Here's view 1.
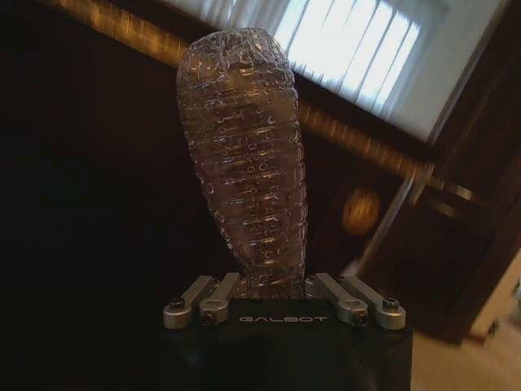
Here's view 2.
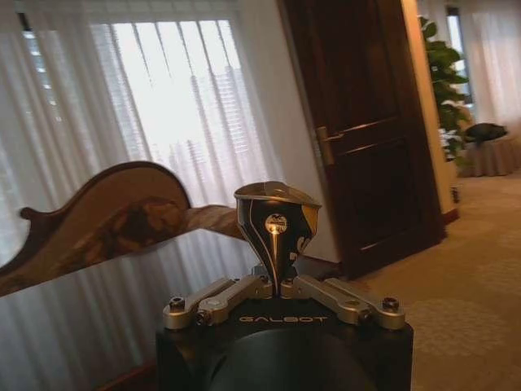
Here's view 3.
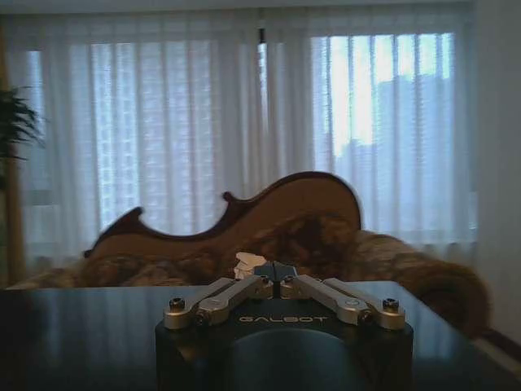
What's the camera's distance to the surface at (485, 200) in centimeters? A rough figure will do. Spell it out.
one hundred ninety-four centimetres
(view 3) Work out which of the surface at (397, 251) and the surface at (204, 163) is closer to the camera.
the surface at (397, 251)
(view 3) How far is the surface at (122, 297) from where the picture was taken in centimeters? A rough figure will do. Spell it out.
sixty-two centimetres
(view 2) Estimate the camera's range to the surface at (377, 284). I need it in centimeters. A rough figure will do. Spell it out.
one hundred eighty-nine centimetres
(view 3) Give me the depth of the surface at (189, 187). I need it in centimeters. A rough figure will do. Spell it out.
two hundred fifty-one centimetres
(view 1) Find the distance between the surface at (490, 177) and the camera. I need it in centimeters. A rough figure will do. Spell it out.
one hundred seventy centimetres
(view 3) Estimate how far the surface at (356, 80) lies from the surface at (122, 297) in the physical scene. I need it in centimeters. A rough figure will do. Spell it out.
two hundred forty-two centimetres
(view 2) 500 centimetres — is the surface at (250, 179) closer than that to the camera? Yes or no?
yes
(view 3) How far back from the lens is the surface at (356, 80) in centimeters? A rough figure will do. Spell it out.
two hundred forty-nine centimetres
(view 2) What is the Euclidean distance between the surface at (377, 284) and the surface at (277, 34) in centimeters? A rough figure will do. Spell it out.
one hundred sixty-five centimetres
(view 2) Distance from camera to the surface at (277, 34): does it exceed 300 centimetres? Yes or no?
no
